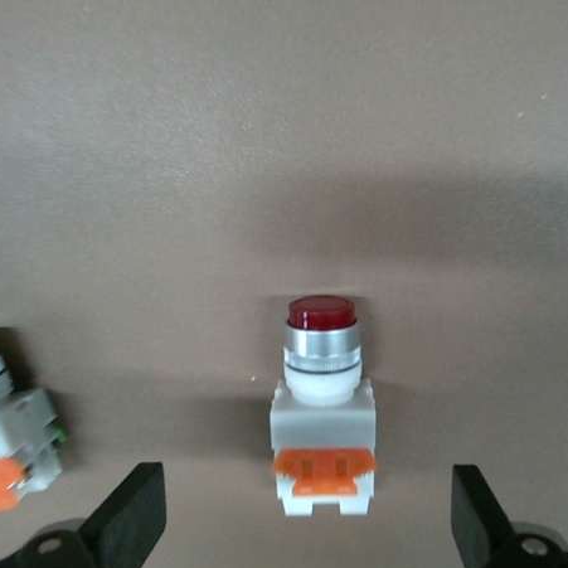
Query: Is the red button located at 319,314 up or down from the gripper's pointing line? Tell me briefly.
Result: The gripper should go up.
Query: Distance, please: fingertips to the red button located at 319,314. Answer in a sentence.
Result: The gap between the jaw tips and the red button located at 319,314 is about 6.0 centimetres.
